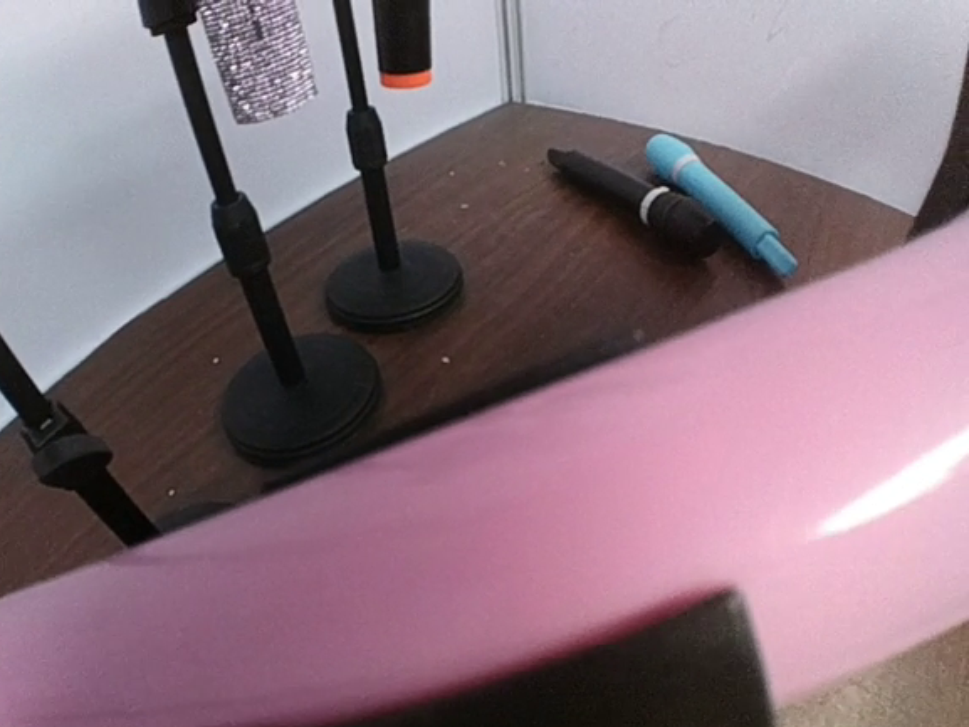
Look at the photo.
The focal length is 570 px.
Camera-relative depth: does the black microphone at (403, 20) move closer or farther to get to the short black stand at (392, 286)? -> Farther.
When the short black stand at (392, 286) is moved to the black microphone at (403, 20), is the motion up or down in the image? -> Up.
